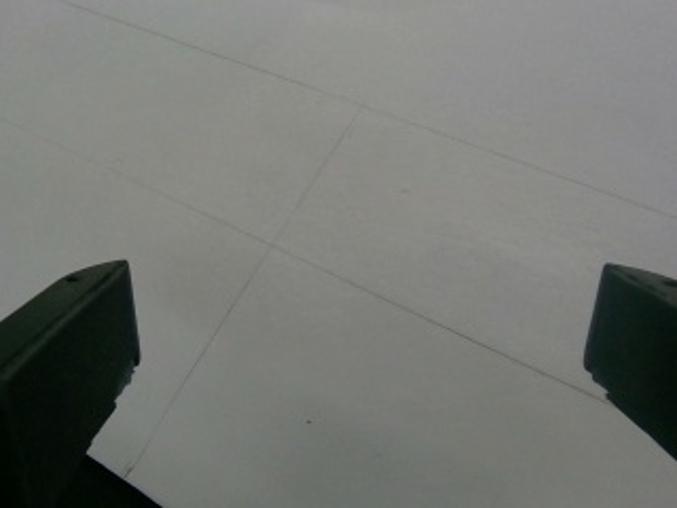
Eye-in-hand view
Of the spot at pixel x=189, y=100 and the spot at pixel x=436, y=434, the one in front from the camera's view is the spot at pixel x=436, y=434.
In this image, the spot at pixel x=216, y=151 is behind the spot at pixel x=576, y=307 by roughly 3.9 cm.
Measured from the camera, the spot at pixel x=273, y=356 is 18.6 cm away.
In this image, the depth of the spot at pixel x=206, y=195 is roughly 22.0 cm.
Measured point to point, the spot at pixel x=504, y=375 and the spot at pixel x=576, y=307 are 4.3 cm apart.
